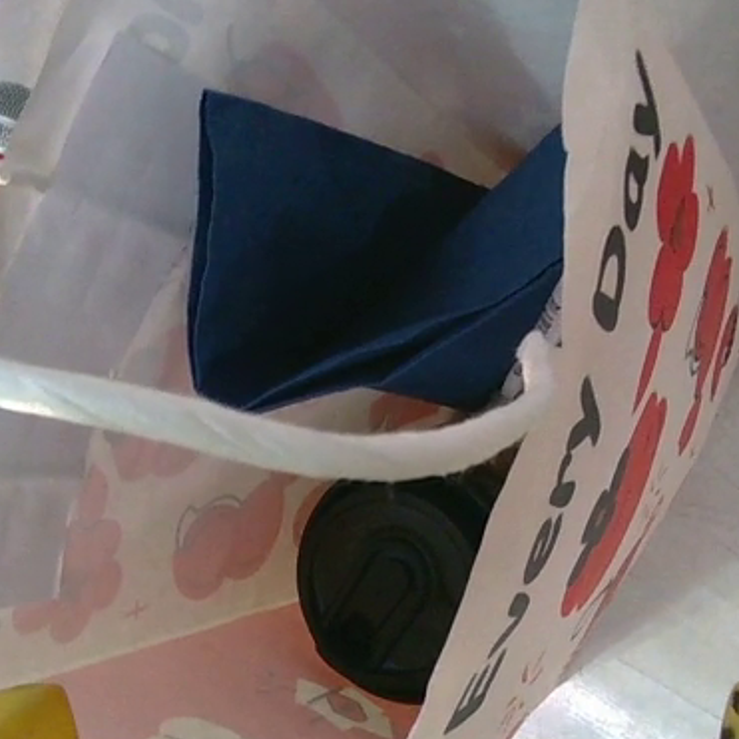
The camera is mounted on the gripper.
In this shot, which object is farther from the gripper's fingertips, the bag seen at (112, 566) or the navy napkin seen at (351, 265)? the bag
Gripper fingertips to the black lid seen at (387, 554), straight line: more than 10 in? nope
